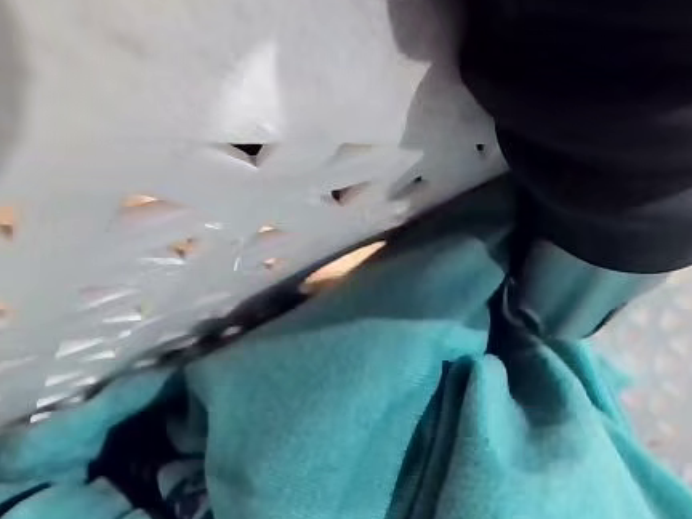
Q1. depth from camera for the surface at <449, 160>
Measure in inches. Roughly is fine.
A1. 4

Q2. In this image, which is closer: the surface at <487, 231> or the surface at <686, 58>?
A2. surface at <686, 58>

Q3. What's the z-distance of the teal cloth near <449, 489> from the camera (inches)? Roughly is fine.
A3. 3

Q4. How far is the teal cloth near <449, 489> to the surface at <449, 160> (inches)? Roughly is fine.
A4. 2

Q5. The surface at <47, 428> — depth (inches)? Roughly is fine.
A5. 5

